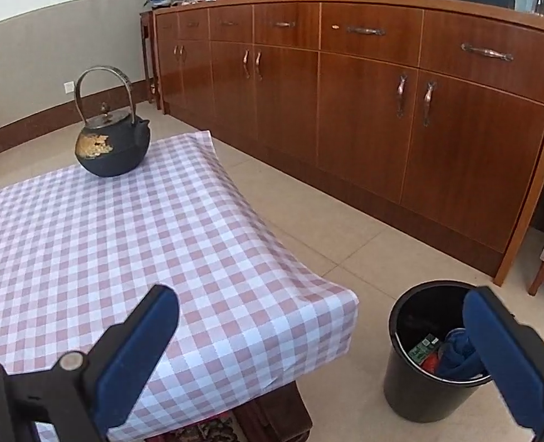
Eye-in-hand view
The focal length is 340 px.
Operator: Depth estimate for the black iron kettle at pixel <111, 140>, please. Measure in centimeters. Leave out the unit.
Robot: 51.7
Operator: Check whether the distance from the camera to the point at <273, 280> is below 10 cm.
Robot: Nope
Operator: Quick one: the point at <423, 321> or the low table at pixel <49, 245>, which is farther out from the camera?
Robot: point at <423, 321>
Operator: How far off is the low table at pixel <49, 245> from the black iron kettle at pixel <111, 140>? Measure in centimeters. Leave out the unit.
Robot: 20.5
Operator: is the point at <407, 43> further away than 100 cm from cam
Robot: Nope
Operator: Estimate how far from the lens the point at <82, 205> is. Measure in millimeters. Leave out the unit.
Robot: 498
